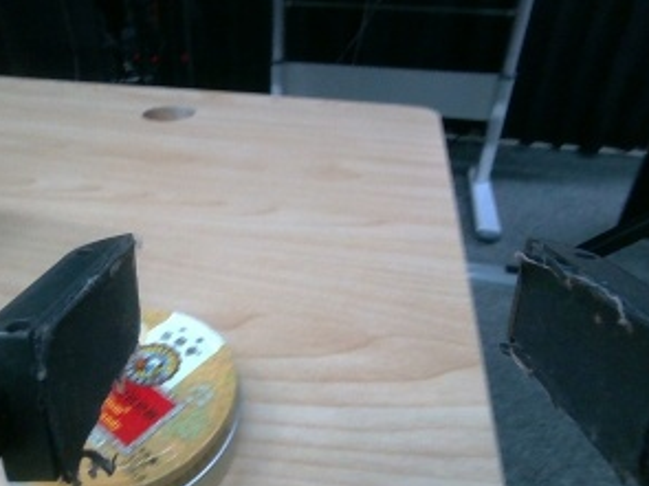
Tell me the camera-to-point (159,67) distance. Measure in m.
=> Roughly 1.871 meters.
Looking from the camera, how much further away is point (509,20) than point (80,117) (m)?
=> Roughly 1.347 meters.
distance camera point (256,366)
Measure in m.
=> Roughly 0.181 meters.
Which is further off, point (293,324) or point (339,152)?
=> Point (339,152).
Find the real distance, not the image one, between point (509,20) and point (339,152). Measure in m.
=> Roughly 1.692 meters.
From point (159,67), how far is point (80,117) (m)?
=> Roughly 1.632 meters.
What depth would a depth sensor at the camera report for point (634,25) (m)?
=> Roughly 1.891 meters.
